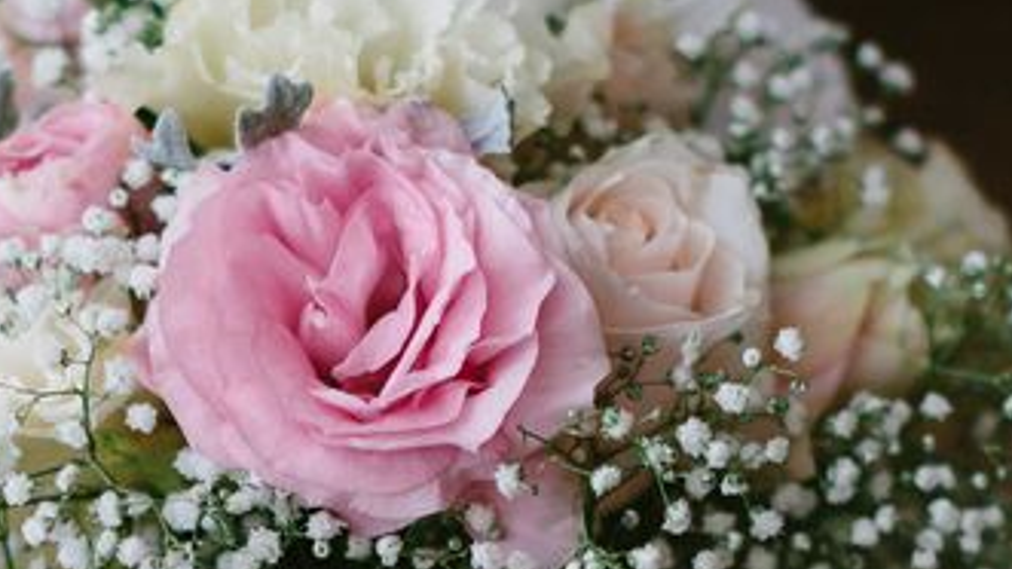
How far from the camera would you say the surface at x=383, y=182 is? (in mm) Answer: 584 mm
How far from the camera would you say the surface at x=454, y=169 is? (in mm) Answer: 586 mm
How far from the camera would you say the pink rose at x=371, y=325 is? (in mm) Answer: 583 mm
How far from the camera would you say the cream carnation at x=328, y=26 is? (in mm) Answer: 607 mm
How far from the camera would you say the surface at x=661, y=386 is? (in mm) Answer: 616 mm
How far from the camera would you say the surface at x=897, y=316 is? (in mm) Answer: 629 mm
